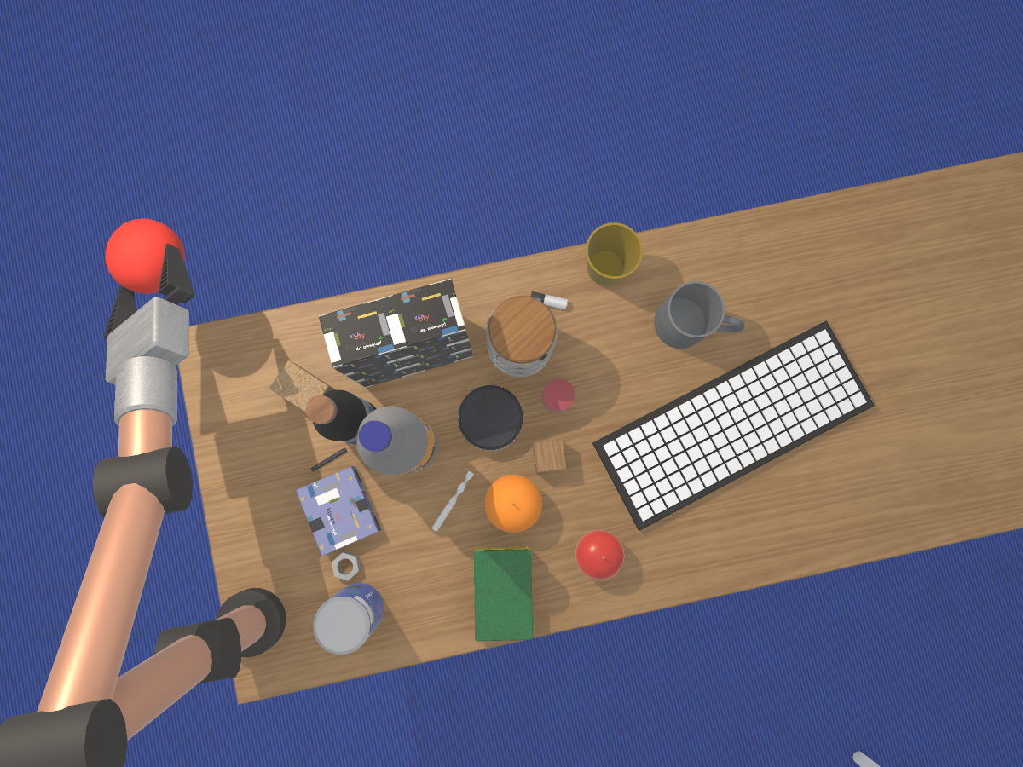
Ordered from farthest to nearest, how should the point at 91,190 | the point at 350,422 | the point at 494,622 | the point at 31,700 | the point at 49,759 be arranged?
the point at 91,190 > the point at 31,700 > the point at 494,622 > the point at 350,422 > the point at 49,759

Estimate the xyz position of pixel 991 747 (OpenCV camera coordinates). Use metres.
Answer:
(1.149, 0.871, 1.941)

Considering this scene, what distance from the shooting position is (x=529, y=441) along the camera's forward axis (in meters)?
1.087

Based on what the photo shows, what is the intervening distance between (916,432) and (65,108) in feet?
6.905

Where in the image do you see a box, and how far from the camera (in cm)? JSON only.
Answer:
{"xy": [298, 385], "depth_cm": 104.6}

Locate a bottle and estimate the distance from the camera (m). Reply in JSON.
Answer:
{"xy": [395, 441], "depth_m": 0.833}

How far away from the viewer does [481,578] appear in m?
1.029

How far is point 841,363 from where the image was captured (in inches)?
42.74

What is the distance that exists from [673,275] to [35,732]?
87.1 cm

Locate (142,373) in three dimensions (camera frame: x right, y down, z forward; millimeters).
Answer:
(-368, -10, 811)

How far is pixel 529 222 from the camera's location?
6.774 feet

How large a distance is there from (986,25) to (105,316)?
2395mm

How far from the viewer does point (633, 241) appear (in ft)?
3.421

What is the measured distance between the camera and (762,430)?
1.075 metres

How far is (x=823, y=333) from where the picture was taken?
42.89 inches

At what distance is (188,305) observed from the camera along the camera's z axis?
2032mm

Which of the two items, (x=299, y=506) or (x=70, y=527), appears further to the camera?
(x=70, y=527)

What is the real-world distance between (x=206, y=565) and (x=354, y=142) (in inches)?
43.94

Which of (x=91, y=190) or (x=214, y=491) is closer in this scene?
(x=214, y=491)
